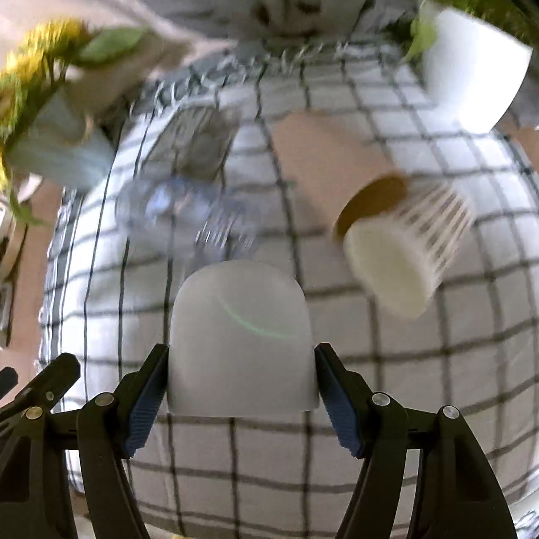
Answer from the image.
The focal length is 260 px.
Looking at the image, the frosted white cup at (241, 357) is positioned relative to the patterned paper cup at (400, 252) in this vertical direction: down.
The patterned paper cup at (400, 252) is placed, relative to the frosted white cup at (241, 357), to the right in this shot.
